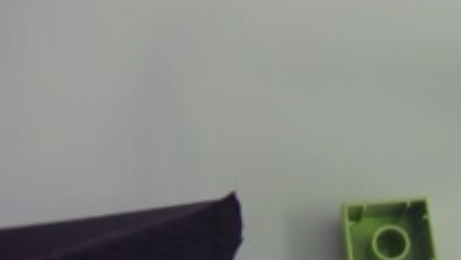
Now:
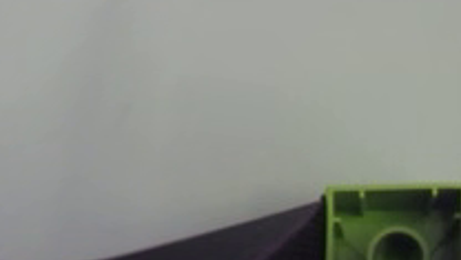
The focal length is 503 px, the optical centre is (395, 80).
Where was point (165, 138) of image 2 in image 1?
[207, 176]
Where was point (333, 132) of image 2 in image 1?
[329, 176]
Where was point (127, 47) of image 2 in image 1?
[171, 104]
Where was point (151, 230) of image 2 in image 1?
hidden
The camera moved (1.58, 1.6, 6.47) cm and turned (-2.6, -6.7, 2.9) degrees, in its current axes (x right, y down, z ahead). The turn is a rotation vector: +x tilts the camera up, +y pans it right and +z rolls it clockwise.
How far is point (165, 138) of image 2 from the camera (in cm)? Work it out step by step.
In image 1: (207, 176)
Lens distortion: too large to triangulate
Depth: about 13.5 cm
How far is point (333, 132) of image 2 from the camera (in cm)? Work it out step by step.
In image 1: (329, 176)
Lens distortion: small
Corrected for the turn = (329, 176) rotated by (2.6, 6.7, -2.9) degrees = (393, 154)
Disparity in x = 393 - 333 = 60 px
Pixels from centre = 393 - 395 = -2 px
Depth = (focal length * move right - pixels from centre * move ahead) / disparity = (503 * 1.58 - (-2) * 6.47) / 60 = (794.74 - (-12.94)) / 60 = 807.68 / 60 = 13.5 cm
